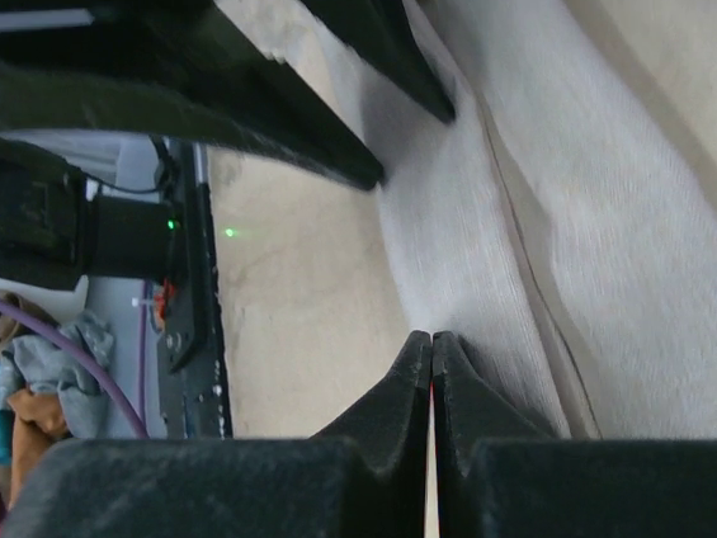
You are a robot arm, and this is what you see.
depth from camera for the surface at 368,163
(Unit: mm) Close to 195 millimeters.
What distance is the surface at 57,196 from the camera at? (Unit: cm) The camera is 39.9 centimeters from the surface at 57,196.
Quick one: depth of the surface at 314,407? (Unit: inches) The surface at 314,407 sits about 10.6 inches away.
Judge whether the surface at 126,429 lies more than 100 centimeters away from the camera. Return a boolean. False
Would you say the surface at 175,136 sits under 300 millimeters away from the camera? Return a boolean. True
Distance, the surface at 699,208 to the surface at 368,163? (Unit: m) Close to 0.111 meters.
